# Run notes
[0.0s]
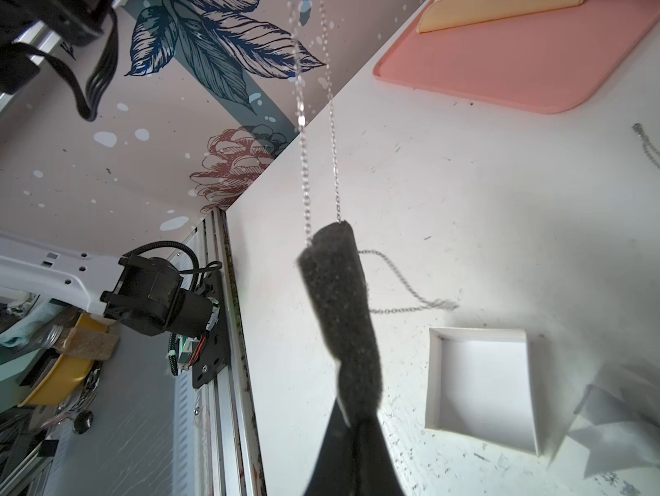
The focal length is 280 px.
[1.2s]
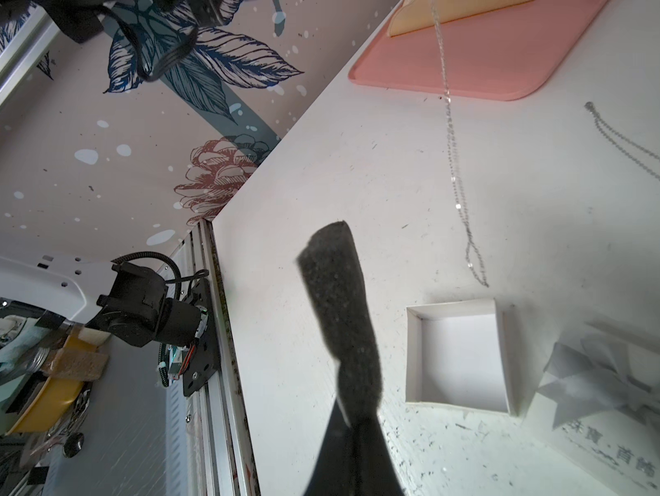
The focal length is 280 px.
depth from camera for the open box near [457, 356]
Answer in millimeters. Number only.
226

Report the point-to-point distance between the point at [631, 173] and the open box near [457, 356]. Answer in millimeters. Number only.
194

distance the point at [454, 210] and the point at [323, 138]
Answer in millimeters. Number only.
320

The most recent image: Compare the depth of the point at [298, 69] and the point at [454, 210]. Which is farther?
point at [298, 69]

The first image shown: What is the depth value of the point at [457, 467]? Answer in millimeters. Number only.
204

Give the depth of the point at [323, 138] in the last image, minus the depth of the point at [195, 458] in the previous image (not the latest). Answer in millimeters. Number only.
152

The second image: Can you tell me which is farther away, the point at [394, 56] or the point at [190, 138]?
point at [190, 138]

